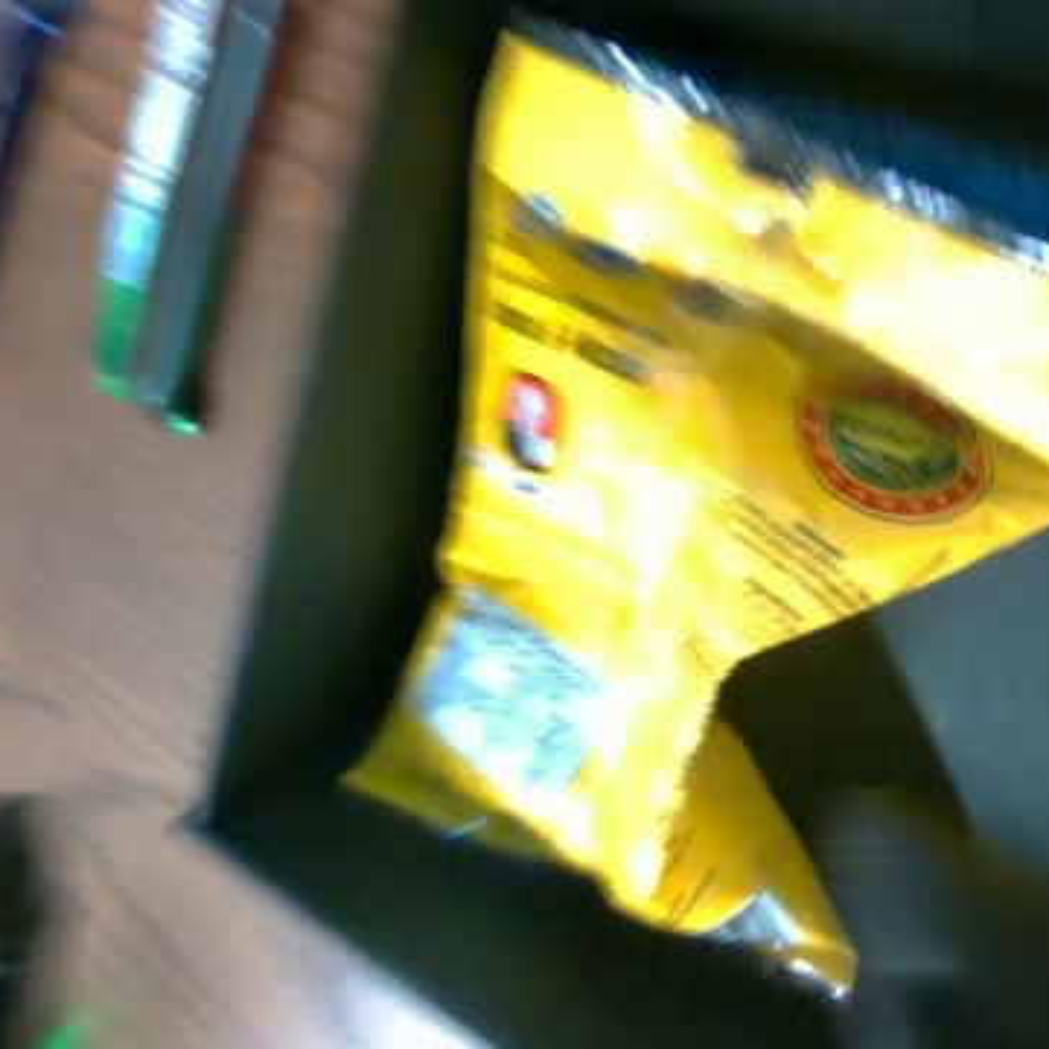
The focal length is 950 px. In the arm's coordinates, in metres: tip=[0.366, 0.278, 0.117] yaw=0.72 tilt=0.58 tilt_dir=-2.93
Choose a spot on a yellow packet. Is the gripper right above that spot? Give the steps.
Yellow packet: pixel (799, 397)
Going straight down, the gripper lands at: (667, 653)
Gap right in the image ≈ 0.020 m
Gap up in the image ≈ 0.045 m
Image right, in the arm's axes = (cos(yaw), sin(yaw)) = (cos(0.72), sin(0.72)) = (0.752, 0.659)
Image up, in the arm's axes = (-sin(yaw), cos(yaw)) = (-0.659, 0.752)
Move = gap right × image right + gap up × image up = 0.020 × (0.752, 0.659) + 0.045 × (-0.659, 0.752) = (-0.015, 0.047) m
Target = tip + move = (0.366, 0.278) + (-0.015, 0.047) = (0.351, 0.325) m
Length of the move = √((-0.015)² + 0.047²) = 0.049 m
Lined up (within 0.02 m)? 0.049 ≥ 0.02, so no
